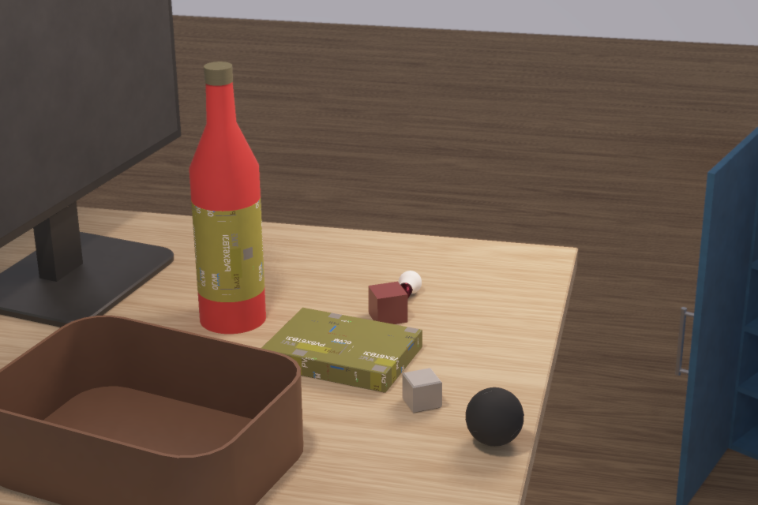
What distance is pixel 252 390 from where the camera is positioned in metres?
1.392

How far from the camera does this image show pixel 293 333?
5.017 feet

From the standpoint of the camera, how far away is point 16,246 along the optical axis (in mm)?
1799

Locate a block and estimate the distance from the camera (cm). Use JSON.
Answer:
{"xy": [422, 390], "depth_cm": 141.1}

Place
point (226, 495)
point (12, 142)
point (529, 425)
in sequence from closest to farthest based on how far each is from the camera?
point (226, 495) → point (529, 425) → point (12, 142)

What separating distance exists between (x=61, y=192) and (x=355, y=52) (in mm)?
4221

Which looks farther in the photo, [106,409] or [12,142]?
[12,142]

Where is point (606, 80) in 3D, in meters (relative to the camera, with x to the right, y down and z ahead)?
(0.878, -0.662, 5.414)

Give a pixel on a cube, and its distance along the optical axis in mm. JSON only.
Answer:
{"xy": [388, 303], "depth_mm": 1581}

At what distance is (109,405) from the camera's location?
1.432 m

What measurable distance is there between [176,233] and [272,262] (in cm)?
16.1

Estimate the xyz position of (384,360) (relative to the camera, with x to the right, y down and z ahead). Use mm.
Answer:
(6, 114, 1471)

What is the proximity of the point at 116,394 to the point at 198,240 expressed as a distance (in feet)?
0.650

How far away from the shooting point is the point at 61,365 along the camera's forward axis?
1.420 m

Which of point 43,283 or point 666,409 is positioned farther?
point 666,409

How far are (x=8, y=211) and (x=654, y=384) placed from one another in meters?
2.083

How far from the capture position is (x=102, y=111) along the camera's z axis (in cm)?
169.4

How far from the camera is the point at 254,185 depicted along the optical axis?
1525 millimetres

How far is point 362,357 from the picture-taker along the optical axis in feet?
4.849
